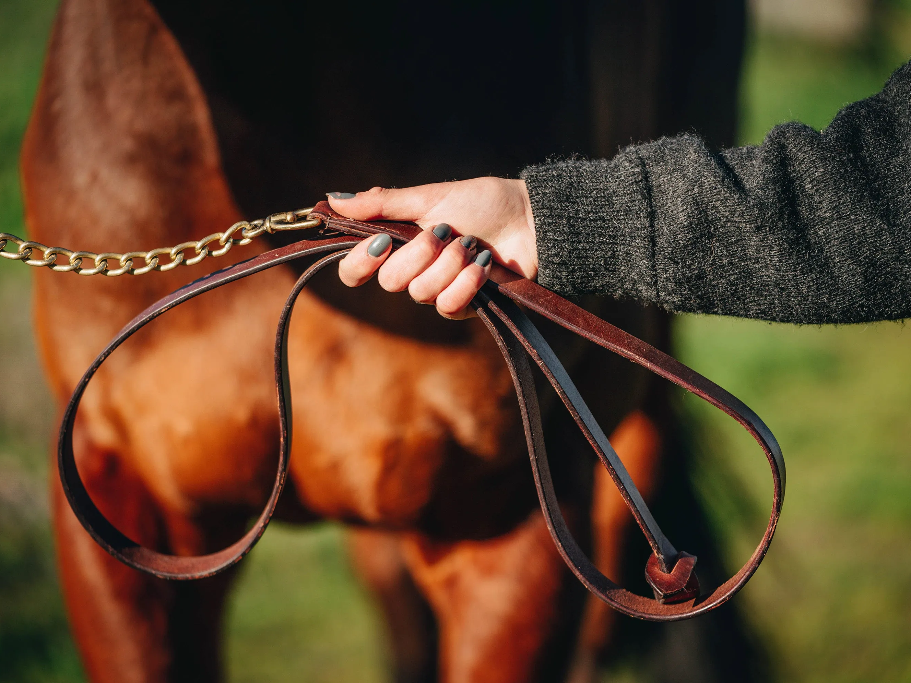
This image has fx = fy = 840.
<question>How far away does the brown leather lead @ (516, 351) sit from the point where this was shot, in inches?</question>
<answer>19.3 inches</answer>
